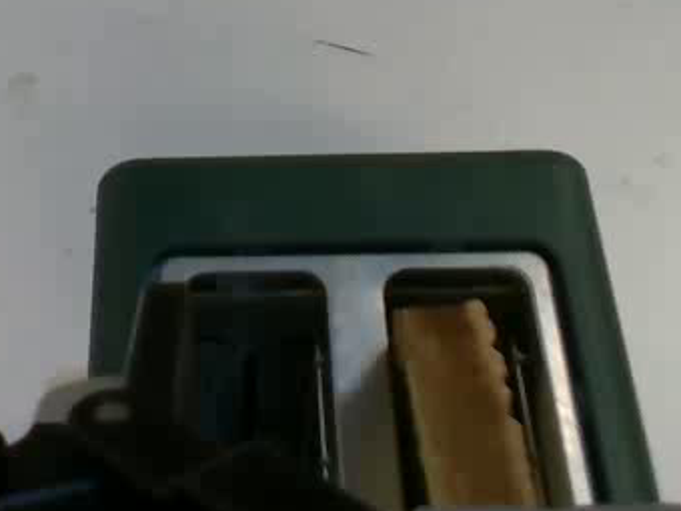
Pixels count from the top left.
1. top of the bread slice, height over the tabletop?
~21.6 centimetres
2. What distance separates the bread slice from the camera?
~23.1 centimetres
